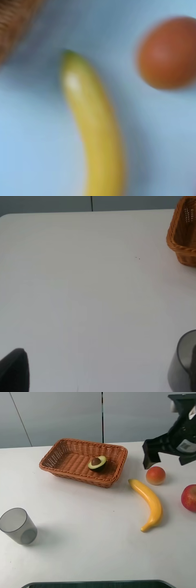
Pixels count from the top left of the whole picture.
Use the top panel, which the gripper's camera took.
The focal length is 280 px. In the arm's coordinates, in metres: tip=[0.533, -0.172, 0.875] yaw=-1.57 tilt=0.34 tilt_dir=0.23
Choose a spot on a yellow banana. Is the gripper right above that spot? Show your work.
Yellow banana: at (93, 133)
Where the gripper would land: (97, 132)
Error right in the picture ≈ -0.003 m
Error up in the picture ≈ -0.001 m
Picture right, in the arm's axes = (cos(yaw), sin(yaw)) = (cos(-1.57), sin(-1.57)) = (0.001, -1.000)
Picture up, in the arm's axes = (-sin(yaw), cos(yaw)) = (1.000, 0.001)
Move = error right * picture right + error up * picture up = -0.003 * (0.001, -1.000) + (-0.001) * (1.000, 0.001) = (-0.001, 0.003) m
Goal = tip + move = (0.533, -0.172) + (-0.001, 0.003) = (0.532, -0.169) m
Length of the move = sqrt((-0.001)^2 + 0.003^2) = 0.003 m
Lined up (within 0.02 m)? 0.003 < 0.02, so yes
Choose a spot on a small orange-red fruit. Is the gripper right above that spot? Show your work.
Small orange-red fruit: at (174, 51)
Where the gripper would land: (97, 132)
Error right in the picture ≈ 0.060 m
Error up in the picture ≈ 0.067 m
Picture right, in the arm's axes = (cos(yaw), sin(yaw)) = (cos(-1.57), sin(-1.57)) = (0.001, -1.000)
Picture up, in the arm's axes = (-sin(yaw), cos(yaw)) = (1.000, 0.001)
Move = error right * picture right + error up * picture up = 0.060 * (0.001, -1.000) + 0.067 * (1.000, 0.001) = (0.067, -0.060) m
Goal = tip + move = (0.533, -0.172) + (0.067, -0.060) = (0.600, -0.232) m
Length of the move = sqrt(0.067^2 + (-0.060)^2) = 0.090 m
Lined up (within 0.02 m)? 0.090 >= 0.02, so no
